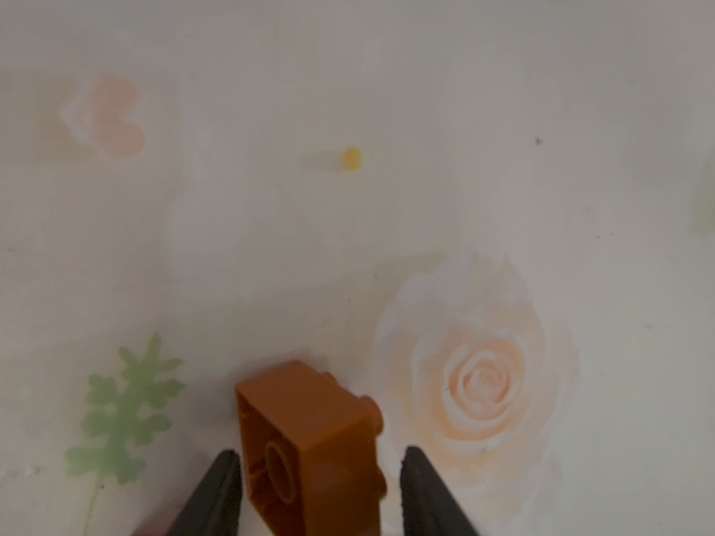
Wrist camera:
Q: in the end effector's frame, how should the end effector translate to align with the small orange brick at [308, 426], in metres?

Left 0.003 meters and up 0.019 meters.

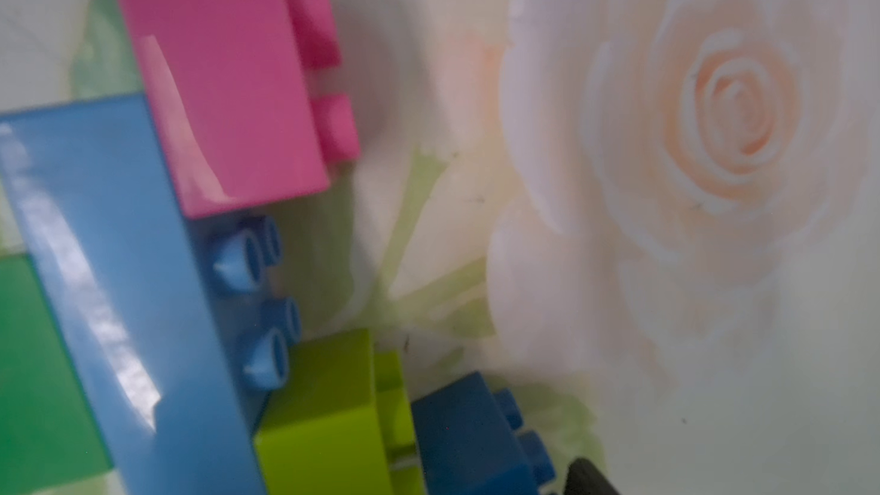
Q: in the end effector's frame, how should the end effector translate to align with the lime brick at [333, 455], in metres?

Left 0.017 meters and up 0.031 meters.

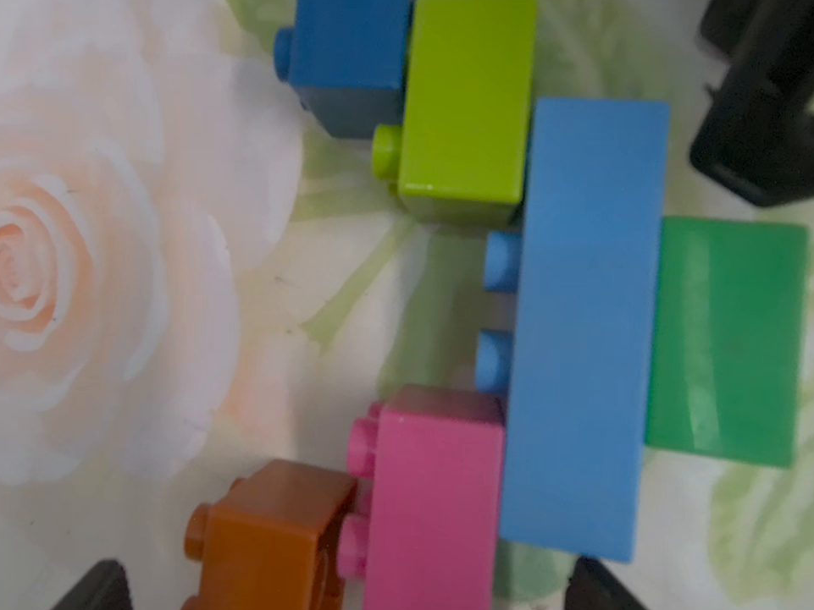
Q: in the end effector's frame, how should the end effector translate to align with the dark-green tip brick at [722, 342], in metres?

Right 0.055 meters and up 0.041 meters.

